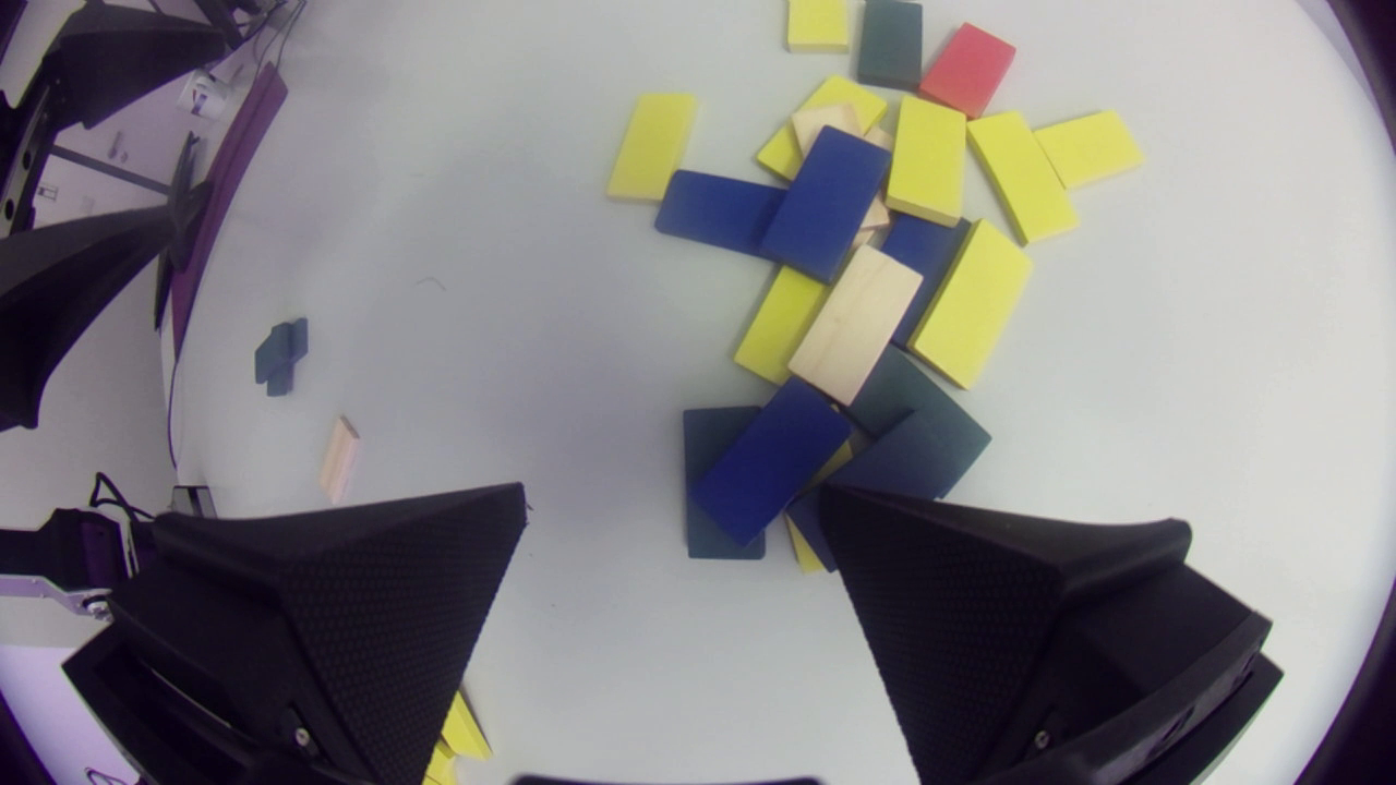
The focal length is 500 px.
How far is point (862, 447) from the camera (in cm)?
12.4
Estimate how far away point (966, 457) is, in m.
0.111
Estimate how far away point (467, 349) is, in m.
0.175
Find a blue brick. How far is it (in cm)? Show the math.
Location: (768, 458)
Opposite edges: (718, 523), (826, 397)
Apparent size = sqrt((826 - 718)**2 + (523 - 397)**2) = 166 px
Actual size ~ 4.3 cm
Distance from the camera = focal length * actual size / apparent size = 500 * 4.3 / 166 = 13.0 cm
